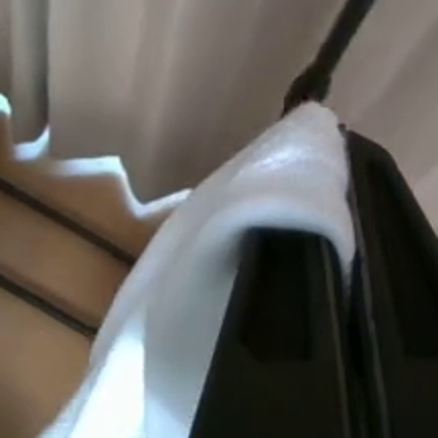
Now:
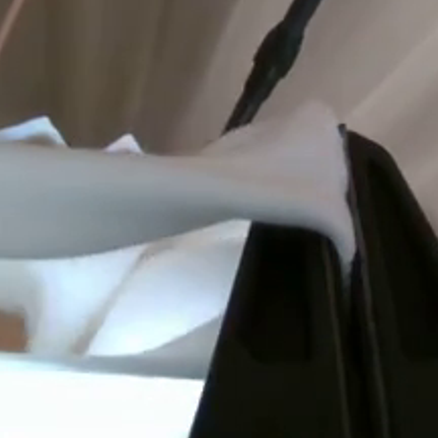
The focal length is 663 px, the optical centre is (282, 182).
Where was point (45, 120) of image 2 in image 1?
[116, 160]
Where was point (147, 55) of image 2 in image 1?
[218, 115]
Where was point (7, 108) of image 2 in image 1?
[84, 140]
